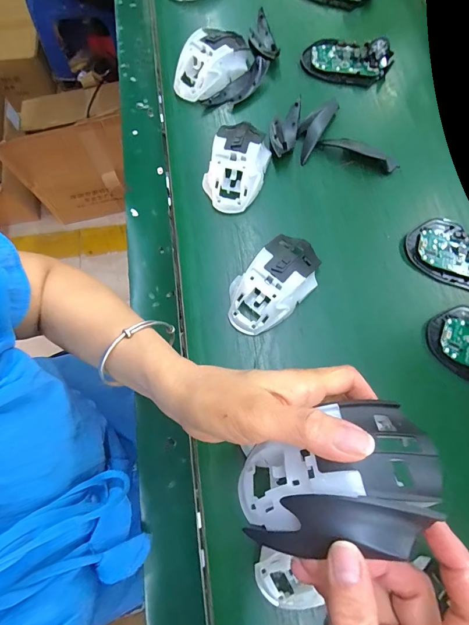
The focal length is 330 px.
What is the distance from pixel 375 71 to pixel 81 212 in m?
0.99

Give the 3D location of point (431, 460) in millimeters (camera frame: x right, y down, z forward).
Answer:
(105, 79, 174)

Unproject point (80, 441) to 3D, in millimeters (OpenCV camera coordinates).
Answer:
(-122, 102, 258)

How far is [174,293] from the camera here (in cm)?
34.6

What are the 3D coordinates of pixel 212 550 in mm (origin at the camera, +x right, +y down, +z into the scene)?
(-20, 214, 294)

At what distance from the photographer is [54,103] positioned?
105.2 cm

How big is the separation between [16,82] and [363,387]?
150.7 centimetres

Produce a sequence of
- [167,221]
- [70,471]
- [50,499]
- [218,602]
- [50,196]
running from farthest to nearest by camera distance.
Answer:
[50,196], [167,221], [218,602], [70,471], [50,499]

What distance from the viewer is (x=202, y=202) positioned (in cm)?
38.2

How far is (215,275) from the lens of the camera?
360 mm

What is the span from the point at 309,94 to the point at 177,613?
1.892 ft

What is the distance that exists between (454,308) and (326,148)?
0.23 metres

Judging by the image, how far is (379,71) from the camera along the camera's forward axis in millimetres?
430

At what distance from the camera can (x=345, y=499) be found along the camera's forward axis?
6.39 inches

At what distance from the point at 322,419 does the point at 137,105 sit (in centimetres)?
43.8

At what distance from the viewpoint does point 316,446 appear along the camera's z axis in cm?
15.4

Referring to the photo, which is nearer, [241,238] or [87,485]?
[87,485]

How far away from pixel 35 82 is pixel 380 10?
1176 millimetres

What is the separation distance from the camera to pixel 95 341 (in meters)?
0.26

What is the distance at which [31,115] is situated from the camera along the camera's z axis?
1.08m

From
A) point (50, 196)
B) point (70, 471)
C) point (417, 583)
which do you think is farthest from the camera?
point (50, 196)

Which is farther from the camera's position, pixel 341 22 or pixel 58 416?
pixel 341 22
